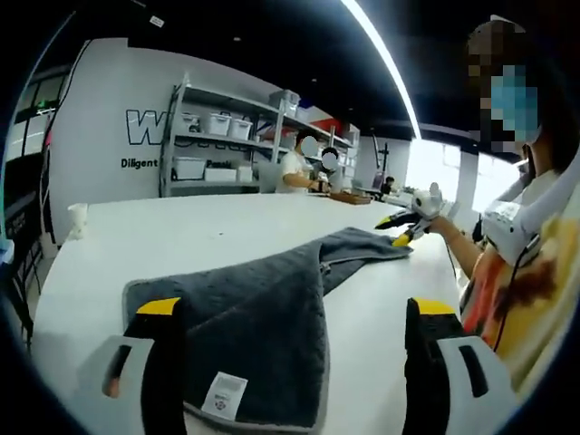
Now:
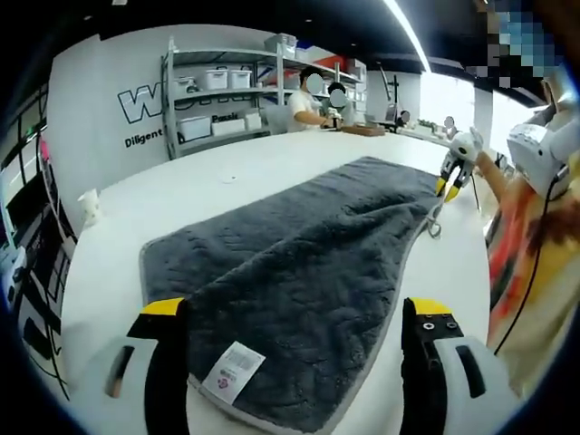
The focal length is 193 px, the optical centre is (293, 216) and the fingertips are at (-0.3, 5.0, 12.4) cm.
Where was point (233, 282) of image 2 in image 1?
[214, 327]
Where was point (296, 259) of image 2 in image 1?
[273, 314]
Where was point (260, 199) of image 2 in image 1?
[245, 262]
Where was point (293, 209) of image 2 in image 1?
[275, 277]
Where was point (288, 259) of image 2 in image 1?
[266, 313]
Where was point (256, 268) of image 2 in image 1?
[236, 318]
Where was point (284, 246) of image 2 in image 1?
[263, 304]
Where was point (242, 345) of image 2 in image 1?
[226, 374]
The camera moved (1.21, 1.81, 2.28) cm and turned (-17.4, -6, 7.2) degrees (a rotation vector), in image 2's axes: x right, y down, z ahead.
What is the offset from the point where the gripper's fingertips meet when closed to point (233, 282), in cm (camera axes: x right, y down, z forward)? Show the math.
Same point in image 1: (214, 327)
Lens distortion: too large to triangulate
Estimated depth ≈ 18.8 cm
Right of the camera ≈ -6.4 cm
Down from the camera ≈ 7.0 cm
From the fingertips = (right, down, depth) − fingertips = (-6.4, 7.0, 18.8) − (-0.3, 5.0, 12.4) = (-6.1, 2.0, 6.4) cm
Would closing now pinch that exact spot? no
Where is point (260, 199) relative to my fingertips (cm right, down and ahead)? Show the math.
Same point in image 1: (245, 262)
Lens distortion: small
With the camera's turn undone = (245, 262) rotated by (17.4, 6, -7.2) degrees = (269, 206)
Parallax in x = 269 − 260 = 9 px, too small to triangulate
Estimated depth ≈ 36.6 cm
Right of the camera = (x − centre x) × depth / focal length = (260 − 293) × 36.6 / 193 = -6.3 cm
Down from the camera = (y − centre y) × depth / focal length = (199 − 216) × 36.6 / 193 = -3.2 cm
From the fingertips = (right, down, depth) − fingertips = (-6.3, -3.2, 36.6) − (-0.3, 5.0, 12.4) = (-6.0, -8.2, 24.2) cm
Would closing now pinch that exact spot? no
